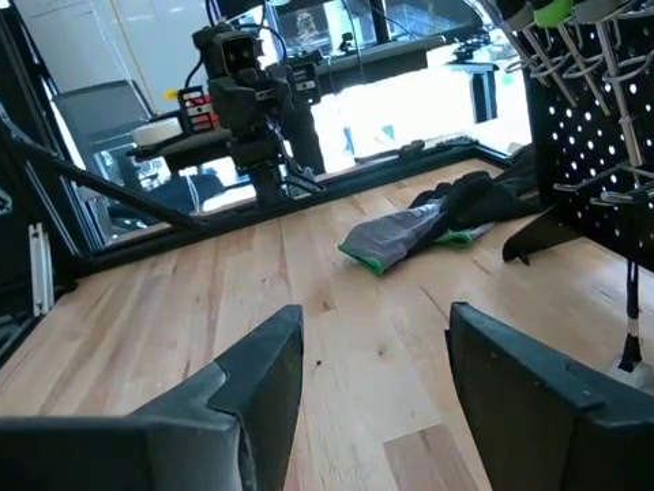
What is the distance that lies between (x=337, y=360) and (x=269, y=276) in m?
0.212

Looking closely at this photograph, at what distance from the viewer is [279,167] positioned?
0.754 m

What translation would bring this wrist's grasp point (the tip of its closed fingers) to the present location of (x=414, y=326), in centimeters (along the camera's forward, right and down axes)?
(28.6, 6.6, 5.4)

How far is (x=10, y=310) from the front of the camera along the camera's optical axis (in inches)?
30.14

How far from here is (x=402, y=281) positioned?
466mm

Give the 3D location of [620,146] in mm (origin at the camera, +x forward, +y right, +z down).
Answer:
(328, 224, -75)

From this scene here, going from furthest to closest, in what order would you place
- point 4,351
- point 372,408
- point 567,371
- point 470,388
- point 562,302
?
point 4,351
point 562,302
point 372,408
point 470,388
point 567,371

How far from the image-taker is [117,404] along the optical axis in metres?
0.408

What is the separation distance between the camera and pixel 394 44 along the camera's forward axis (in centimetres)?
106.5

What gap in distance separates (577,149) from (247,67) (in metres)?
0.418

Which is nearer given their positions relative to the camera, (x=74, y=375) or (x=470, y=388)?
(x=470, y=388)

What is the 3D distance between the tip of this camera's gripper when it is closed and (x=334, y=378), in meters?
0.269

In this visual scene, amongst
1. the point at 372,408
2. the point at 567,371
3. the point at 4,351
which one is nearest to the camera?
the point at 567,371

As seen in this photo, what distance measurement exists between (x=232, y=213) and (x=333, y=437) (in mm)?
543

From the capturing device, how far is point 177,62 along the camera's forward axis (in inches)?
102.64

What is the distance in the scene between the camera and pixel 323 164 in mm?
1084

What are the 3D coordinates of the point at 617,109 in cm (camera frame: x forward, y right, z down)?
(31.5, 21.3, -9.9)

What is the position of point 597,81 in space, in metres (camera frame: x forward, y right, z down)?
(0.313, 0.196, -0.119)

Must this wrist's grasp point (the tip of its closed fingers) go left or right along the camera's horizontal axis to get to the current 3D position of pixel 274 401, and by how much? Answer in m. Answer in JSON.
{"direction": "left", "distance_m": 0.022}

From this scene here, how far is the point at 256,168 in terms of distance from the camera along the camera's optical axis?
2.398 feet

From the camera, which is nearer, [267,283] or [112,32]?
[267,283]

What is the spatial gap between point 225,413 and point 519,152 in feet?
2.176

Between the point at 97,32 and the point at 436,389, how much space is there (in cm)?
296.7

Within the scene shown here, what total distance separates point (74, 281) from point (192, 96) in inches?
15.31

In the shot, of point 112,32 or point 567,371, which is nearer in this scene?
point 567,371

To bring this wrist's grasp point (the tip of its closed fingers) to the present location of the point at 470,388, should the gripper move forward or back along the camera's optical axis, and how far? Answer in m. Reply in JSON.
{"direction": "back", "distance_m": 0.018}

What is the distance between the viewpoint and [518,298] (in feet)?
1.279
